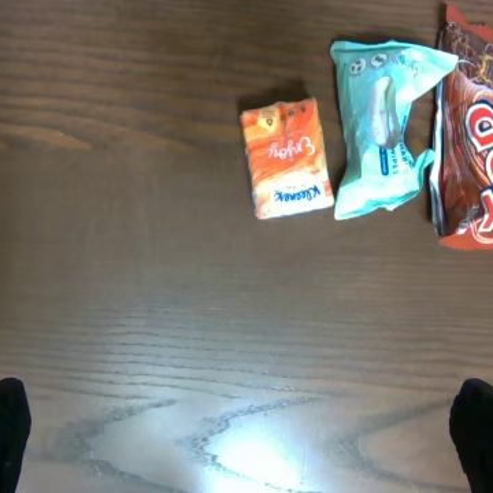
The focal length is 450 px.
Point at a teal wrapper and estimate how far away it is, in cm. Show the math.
Location: (392, 70)
Edges: (394, 41), (394, 207)
Apparent span = 207 - 41 = 166 px
Real span ≈ 10.8 cm
Depth = focal length × real span / apparent span = 450 × 10.8 / 166 = 29.3 cm
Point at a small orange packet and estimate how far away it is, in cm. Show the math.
Location: (280, 125)
Edges: (277, 103), (295, 212)
Apparent span = √((295 - 277)² + (212 - 103)²) = 110 px
Real span ≈ 7.5 cm
Depth = focal length × real span / apparent span = 450 × 7.5 / 110 = 30.7 cm
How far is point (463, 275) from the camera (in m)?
0.33
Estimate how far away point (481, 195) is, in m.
0.29
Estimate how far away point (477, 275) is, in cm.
33.4
